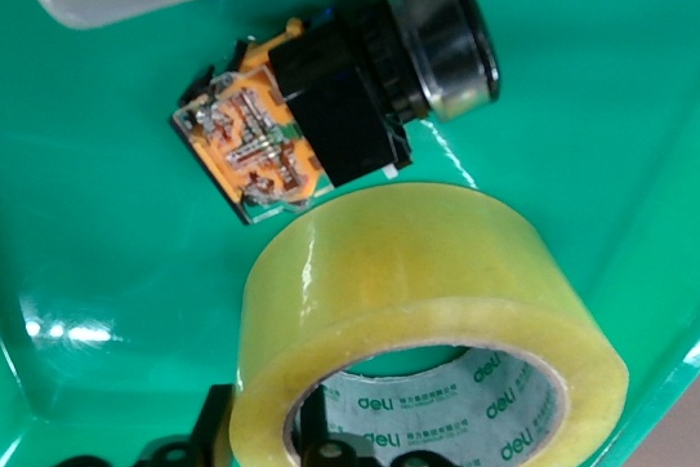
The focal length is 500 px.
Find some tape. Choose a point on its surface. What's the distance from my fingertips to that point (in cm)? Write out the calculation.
Where the fingertips would meet: at (266, 413), depth: about 16.4 cm
Tape: at (392, 267), depth: about 12.2 cm
Forward = object depth - fingertip depth = 12.2 - 16.4 = -4.2 cm
Right of the fingertips: about 3.3 cm
Down from the fingertips: about -5.2 cm
Total distance = sqrt(forward^2 + right^2 + down^2) = sqrt((-4.2)^2 + 3.3^2 + (-5.2)^2) = 7.5 cm
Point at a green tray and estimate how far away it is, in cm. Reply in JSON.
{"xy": [66, 261], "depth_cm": 16.2}
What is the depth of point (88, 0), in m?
0.072
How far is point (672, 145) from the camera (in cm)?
14.2
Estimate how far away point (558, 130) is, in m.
0.138
